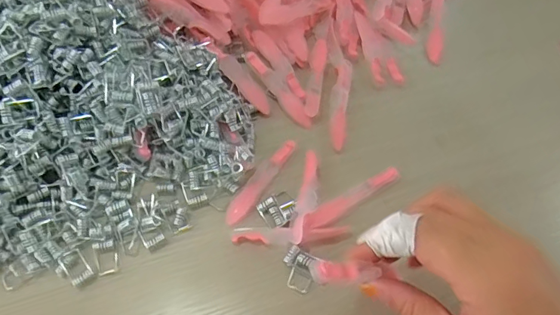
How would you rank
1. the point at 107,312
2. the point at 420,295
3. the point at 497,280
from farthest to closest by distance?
the point at 107,312, the point at 420,295, the point at 497,280

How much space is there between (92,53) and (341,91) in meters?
0.190

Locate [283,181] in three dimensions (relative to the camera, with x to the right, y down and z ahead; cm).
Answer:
(0.3, 1.7, 33.4)

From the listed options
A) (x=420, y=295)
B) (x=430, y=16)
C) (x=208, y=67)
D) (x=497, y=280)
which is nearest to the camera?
(x=497, y=280)

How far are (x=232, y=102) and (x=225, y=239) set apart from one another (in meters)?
0.109

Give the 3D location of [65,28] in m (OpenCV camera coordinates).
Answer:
(-0.150, -0.091, 0.320)

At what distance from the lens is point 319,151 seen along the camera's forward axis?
1.135 feet

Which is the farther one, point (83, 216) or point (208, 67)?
point (208, 67)

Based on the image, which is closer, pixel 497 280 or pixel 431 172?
pixel 497 280

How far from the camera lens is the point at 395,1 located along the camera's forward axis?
428mm

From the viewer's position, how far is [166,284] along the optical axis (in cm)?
29.8

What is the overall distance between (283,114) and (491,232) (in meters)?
0.191

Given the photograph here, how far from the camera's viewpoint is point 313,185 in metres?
0.319

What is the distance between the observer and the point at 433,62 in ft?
1.311

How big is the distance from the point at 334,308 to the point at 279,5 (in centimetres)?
25.6

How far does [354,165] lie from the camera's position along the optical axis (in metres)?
0.345

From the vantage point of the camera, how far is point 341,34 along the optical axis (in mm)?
401

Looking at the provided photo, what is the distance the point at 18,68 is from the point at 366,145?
253 mm

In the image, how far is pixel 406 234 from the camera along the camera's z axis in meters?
0.209

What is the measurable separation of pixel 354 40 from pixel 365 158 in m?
0.117

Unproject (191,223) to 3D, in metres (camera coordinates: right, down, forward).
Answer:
(-0.061, 0.046, 0.317)

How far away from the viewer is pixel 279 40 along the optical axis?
390 millimetres
